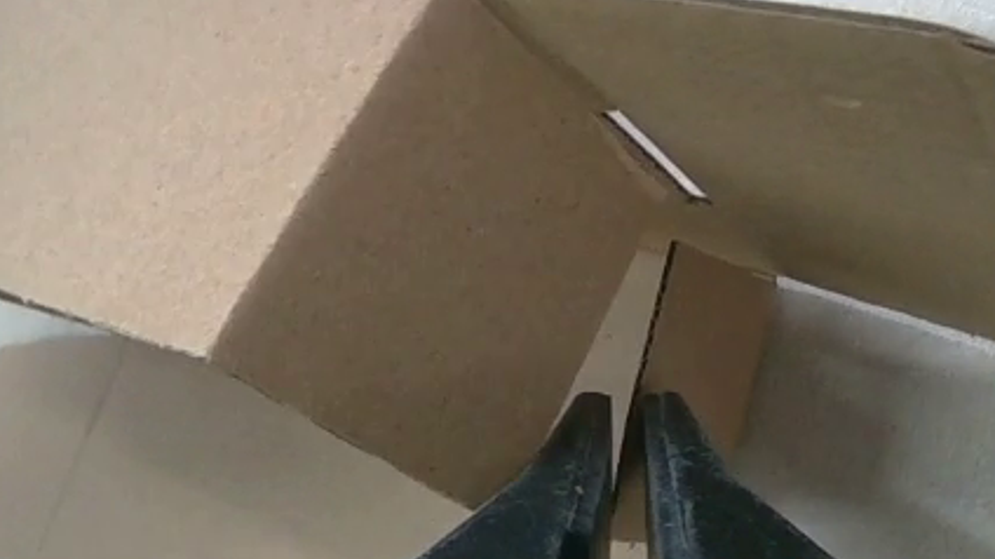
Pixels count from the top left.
Query: Compute the distance between the fingertips and the plain brown cardboard paper box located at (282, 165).
[A] 4.3 centimetres
[B] 6.4 centimetres
Result: [B]
